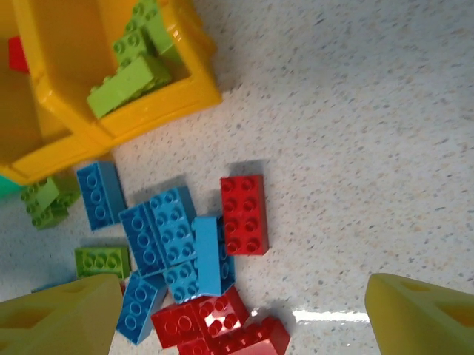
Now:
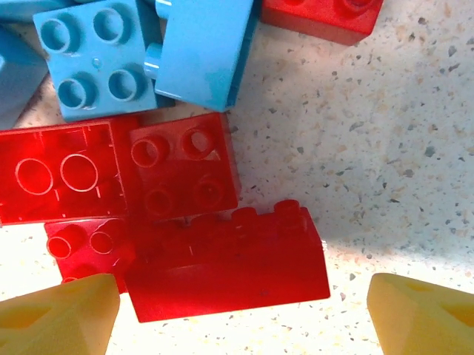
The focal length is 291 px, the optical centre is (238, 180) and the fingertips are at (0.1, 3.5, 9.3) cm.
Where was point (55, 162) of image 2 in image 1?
[176, 321]
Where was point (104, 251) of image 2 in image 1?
[199, 354]
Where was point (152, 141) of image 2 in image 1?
[205, 308]
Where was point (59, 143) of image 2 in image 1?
[176, 313]
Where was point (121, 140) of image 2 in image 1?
[196, 308]
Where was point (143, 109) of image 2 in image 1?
[199, 296]
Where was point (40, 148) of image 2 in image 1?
[171, 316]
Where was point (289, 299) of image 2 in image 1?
out of view
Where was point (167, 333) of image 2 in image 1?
out of view
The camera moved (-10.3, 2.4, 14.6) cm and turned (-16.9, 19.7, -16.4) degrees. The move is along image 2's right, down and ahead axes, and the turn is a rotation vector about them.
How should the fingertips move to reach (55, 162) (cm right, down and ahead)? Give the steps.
Same point in image 1: (176, 321)
Lens distortion: small, but the shift is too small to rely on once the turn is undone
Estimated depth ~ 9.6 cm
Right of the camera = (x - centre x) * depth / focal length = (55 - 238) * 9.6 / 291 = -6.0 cm
Down from the camera = (y - centre y) * depth / focal length = (162 - 180) * 9.6 / 291 = -0.6 cm
Offset = (right, down, depth) - fingertips = (-6.0, -0.6, 9.6) - (0.1, 3.5, 9.3) = (-6.1, -4.1, 0.3) cm
Would the fingertips close on that exact spot? no
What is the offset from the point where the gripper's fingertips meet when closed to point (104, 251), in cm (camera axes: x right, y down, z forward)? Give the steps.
Same point in image 1: (199, 354)
Lens distortion: small
Corrected for the turn = (199, 354) rotated by (16.9, -19.7, 16.4) degrees = (62, 236)
Parallax in x = 62 - 104 = -42 px
Pixels from centre = 62 - 238 = -176 px
Depth = (focal length * move right - pixels from centre * move ahead) / parallax = (291 * (-10.3) - (-176) * 14.6) / (-42) = (-2997.3 - (-2569.6)) / (-42) = -427.7 / (-42) = 10.2 cm
Right of the camera = (x - centre x) * depth / focal length = (104 - 238) * 10.2 / 291 = -4.7 cm
Down from the camera = (y - centre y) * depth / focal length = (251 - 180) * 10.2 / 291 = 2.5 cm
Offset = (right, down, depth) - fingertips = (-4.7, 2.5, 10.2) - (0.1, 3.5, 9.3) = (-4.8, -1.0, 0.9) cm
Would the fingertips close on that exact spot? maybe
